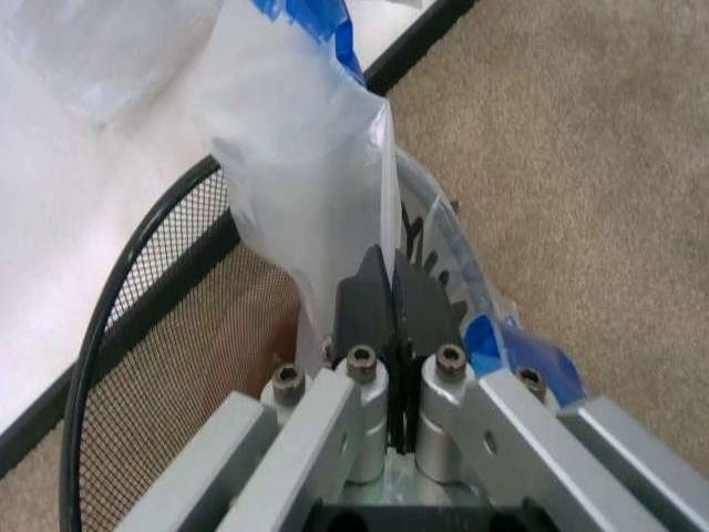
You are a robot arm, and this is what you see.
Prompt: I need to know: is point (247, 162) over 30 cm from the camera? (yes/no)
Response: No.

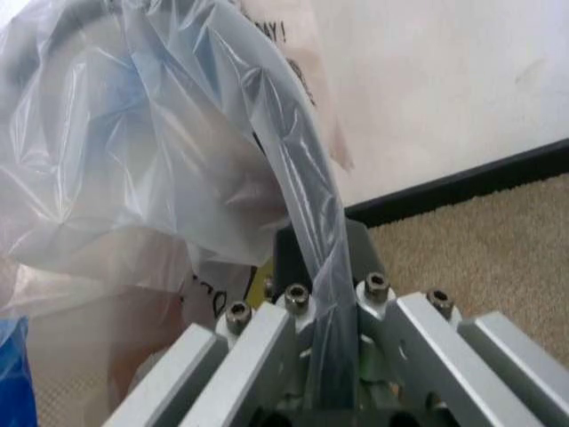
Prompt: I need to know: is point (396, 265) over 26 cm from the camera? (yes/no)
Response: Yes.

